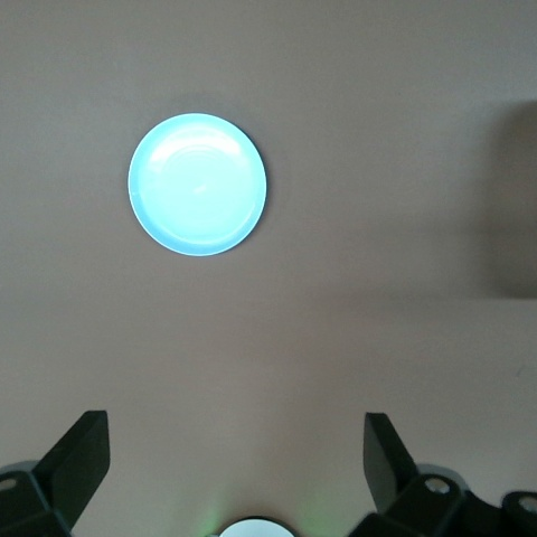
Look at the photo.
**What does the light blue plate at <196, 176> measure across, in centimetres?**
roughly 18.3 centimetres

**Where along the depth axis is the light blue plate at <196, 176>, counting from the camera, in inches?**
roughly 22.9 inches

